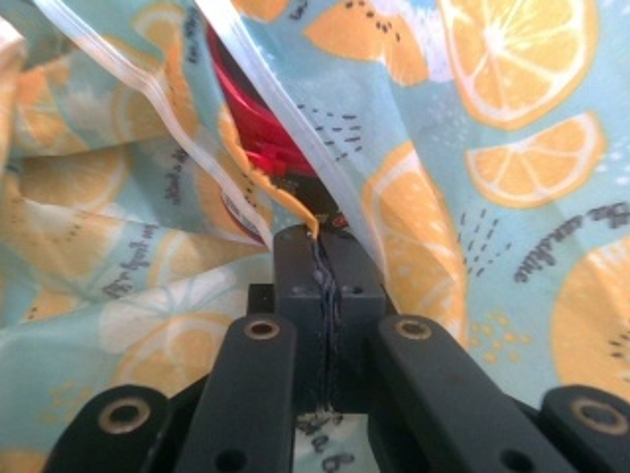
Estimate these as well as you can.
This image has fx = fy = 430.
Distance of the spot at pixel (432, 87) from the lens? Measure in mm.
116 mm.

What's the z-distance of the spot at pixel (321, 123) from the camera? Measure in mm.
89 mm.

Between the spot at pixel (430, 89) and the spot at pixel (380, 420), which is further from where the shot was taken?
The spot at pixel (430, 89).

Tell me how far it is between the spot at pixel (430, 89) and the spot at pixel (282, 229). Measure in mm.
54 mm.

depth of the spot at pixel (310, 265)
Measure in mm.
87 mm.

How far does the spot at pixel (609, 347) lie from the point of view of this shot? Measure in mm.
109 mm.

How far away does the spot at pixel (282, 229) sit from the point where this was shot? Measure in mm.
104 mm.

What's the 3D distance the spot at pixel (609, 347) to the spot at pixel (380, 420)? Measure in mm.
69 mm.

